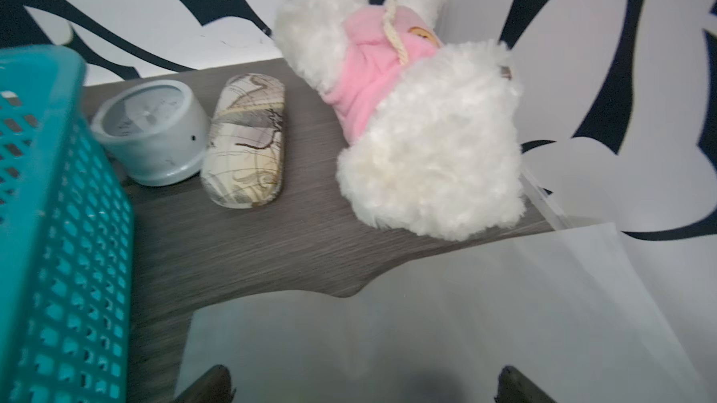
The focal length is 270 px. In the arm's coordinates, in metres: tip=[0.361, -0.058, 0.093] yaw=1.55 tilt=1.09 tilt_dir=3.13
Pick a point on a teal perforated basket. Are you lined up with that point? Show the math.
Teal perforated basket: pixel (65, 207)
Where the gripper would land if it went straight down: (373, 400)
Gap right in the picture ≈ -0.164 m
Gap up in the picture ≈ 0.074 m
Picture right, in the arm's axes = (cos(yaw), sin(yaw)) = (cos(1.55), sin(1.55)) = (0.021, 1.000)
Picture up, in the arm's axes = (-sin(yaw), cos(yaw)) = (-1.000, 0.021)
Move = gap right × picture right + gap up × picture up = -0.164 × (0.021, 1.000) + 0.074 × (-1.000, 0.021) = (-0.077, -0.162) m
New position = tip + move = (0.361, -0.058) + (-0.077, -0.162) = (0.284, -0.220) m
Distance to move = √((-0.077)² + (-0.162)²) = 0.179 m
Lined up (within 0.02 m)? 0.179 ≥ 0.02, so no
